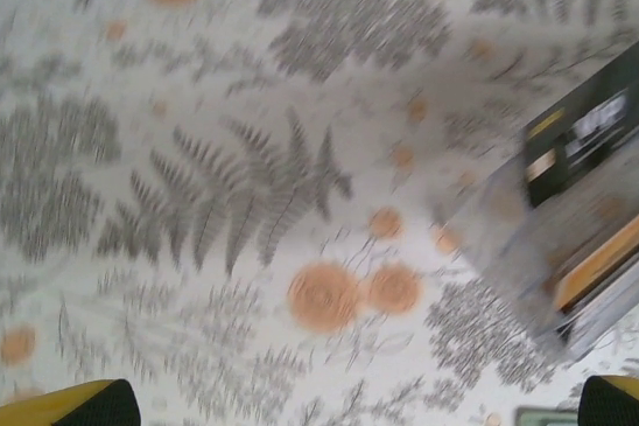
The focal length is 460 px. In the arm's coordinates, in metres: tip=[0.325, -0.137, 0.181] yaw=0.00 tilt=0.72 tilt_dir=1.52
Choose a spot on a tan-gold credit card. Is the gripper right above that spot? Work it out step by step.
Tan-gold credit card: at (617, 249)
Spot straight below the gripper: (343, 372)
Error right in the picture ≈ 0.120 m
Error up in the picture ≈ 0.052 m
Picture right, in the arm's axes = (cos(yaw), sin(yaw)) = (cos(0.00), sin(0.00)) = (1.000, 0.000)
Picture up, in the arm's axes = (-sin(yaw), cos(yaw)) = (0.000, 1.000)
Move = error right * picture right + error up * picture up = 0.120 * (1.000, 0.000) + 0.052 * (0.000, 1.000) = (0.120, 0.052) m
Goal = tip + move = (0.325, -0.137) + (0.120, 0.052) = (0.445, -0.085) m
Distance to move = sqrt(0.120^2 + 0.052^2) = 0.131 m
Lined up (within 0.02 m)? 0.131 >= 0.02, so no
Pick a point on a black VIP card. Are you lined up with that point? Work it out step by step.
Black VIP card: at (594, 120)
Spot straight below the gripper: (343, 372)
Error right in the picture ≈ 0.105 m
Error up in the picture ≈ 0.103 m
Picture right, in the arm's axes = (cos(yaw), sin(yaw)) = (cos(0.00), sin(0.00)) = (1.000, 0.000)
Picture up, in the arm's axes = (-sin(yaw), cos(yaw)) = (0.000, 1.000)
Move = error right * picture right + error up * picture up = 0.105 * (1.000, 0.000) + 0.103 * (0.000, 1.000) = (0.105, 0.103) m
Goal = tip + move = (0.325, -0.137) + (0.105, 0.103) = (0.430, -0.034) m
Distance to move = sqrt(0.105^2 + 0.103^2) = 0.147 m
Lined up (within 0.02 m)? 0.147 >= 0.02, so no
